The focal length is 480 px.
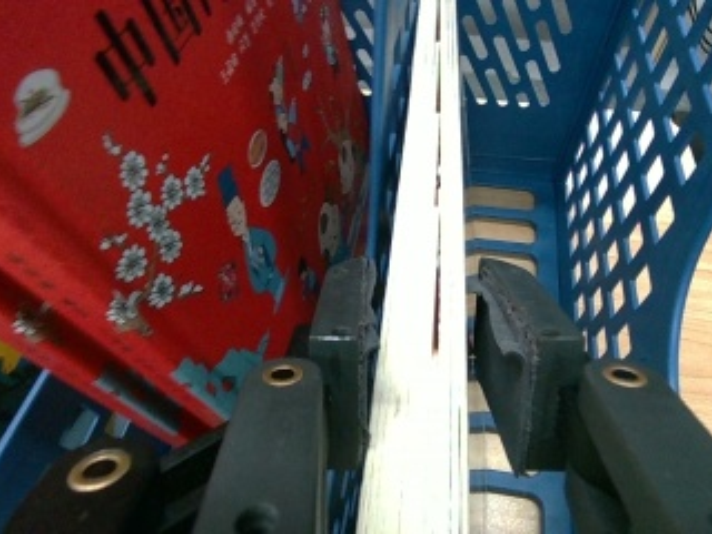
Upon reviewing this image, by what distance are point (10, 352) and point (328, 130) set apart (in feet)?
0.443

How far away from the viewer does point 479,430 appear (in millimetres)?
198

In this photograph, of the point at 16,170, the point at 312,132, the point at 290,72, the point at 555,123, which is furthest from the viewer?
the point at 555,123

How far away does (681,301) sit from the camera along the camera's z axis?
0.120 metres

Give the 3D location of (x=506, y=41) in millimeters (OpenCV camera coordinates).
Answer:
(69, -104, 218)

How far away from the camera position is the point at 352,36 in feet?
0.755

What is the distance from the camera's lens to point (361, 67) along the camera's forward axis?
0.795 ft

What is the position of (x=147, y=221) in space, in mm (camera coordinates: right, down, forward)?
(-40, -9, 96)

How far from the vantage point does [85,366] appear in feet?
0.338

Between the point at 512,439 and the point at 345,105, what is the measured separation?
0.175 metres

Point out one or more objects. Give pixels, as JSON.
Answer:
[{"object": "thin white book", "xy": [423, 277]}]

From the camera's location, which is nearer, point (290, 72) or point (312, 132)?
point (290, 72)

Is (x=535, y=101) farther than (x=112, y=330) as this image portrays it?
Yes

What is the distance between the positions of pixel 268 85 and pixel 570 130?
172mm

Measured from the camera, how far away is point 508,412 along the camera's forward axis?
3.15 inches

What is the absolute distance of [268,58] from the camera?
0.470 ft

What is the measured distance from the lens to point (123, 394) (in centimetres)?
11.4

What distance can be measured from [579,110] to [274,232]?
17.4cm
